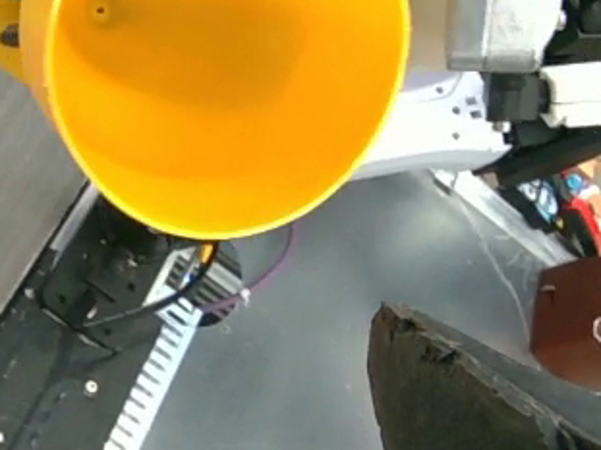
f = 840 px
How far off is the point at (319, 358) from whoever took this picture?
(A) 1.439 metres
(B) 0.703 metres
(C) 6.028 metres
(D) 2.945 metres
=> (B) 0.703 metres
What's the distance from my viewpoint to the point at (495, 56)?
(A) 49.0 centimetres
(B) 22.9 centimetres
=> (B) 22.9 centimetres
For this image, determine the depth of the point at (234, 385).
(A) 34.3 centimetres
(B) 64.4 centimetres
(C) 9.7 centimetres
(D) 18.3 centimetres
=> (B) 64.4 centimetres
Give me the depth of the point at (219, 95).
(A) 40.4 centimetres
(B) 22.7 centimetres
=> (B) 22.7 centimetres
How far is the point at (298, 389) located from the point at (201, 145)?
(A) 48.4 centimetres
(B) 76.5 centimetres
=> (A) 48.4 centimetres
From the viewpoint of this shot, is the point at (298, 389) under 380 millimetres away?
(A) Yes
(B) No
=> (B) No
